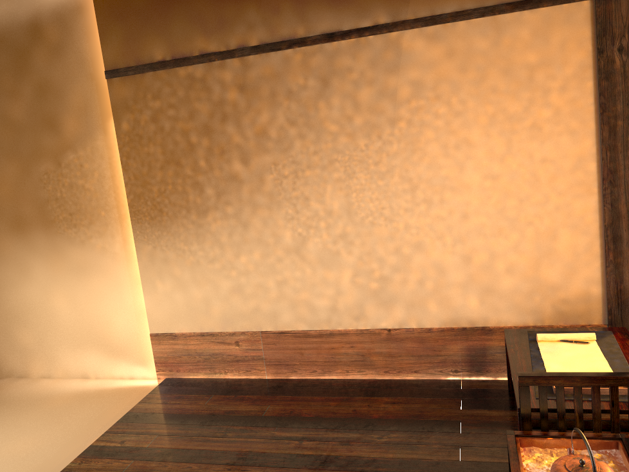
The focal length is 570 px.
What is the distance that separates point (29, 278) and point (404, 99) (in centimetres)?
291

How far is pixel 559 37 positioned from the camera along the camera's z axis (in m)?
2.87

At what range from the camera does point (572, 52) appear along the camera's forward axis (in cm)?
287

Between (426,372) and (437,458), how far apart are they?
32.4 inches

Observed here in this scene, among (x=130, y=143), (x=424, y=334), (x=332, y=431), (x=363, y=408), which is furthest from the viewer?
(x=130, y=143)

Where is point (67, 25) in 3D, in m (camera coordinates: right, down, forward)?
(-1.59, -1.35, 3.61)

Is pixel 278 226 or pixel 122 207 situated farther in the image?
pixel 122 207

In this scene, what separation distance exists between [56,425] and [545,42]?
3.53 meters

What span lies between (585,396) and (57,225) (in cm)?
337

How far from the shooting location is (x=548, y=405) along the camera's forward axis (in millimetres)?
2312

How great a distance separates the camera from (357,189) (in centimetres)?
330

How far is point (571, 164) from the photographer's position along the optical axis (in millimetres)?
2983

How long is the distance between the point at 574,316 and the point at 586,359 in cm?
53

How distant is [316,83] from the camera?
3231 millimetres

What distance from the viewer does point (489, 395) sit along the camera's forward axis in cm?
314

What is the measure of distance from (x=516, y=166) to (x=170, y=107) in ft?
6.77

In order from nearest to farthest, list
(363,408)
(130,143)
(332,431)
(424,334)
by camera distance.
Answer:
(332,431)
(363,408)
(424,334)
(130,143)

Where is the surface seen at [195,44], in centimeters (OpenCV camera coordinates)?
(-71, -114, 337)

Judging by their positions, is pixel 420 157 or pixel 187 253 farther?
pixel 187 253

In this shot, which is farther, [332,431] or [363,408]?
[363,408]

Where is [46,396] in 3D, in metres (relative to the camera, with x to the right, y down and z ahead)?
(-1.83, 1.10, 3.91)

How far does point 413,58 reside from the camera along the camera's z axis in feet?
10.1

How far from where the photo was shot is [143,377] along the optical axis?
402cm
